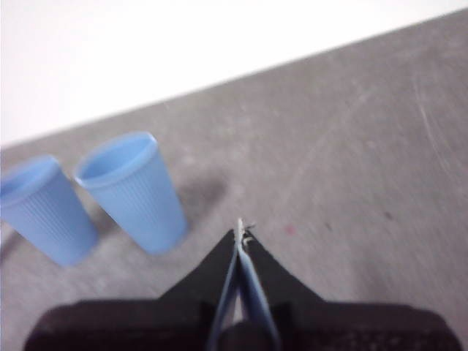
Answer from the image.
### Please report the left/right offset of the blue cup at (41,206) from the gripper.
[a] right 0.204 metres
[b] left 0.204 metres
[b]

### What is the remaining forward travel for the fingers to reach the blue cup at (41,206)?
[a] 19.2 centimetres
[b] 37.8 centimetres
[a]

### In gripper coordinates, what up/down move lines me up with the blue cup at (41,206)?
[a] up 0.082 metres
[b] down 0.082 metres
[b]

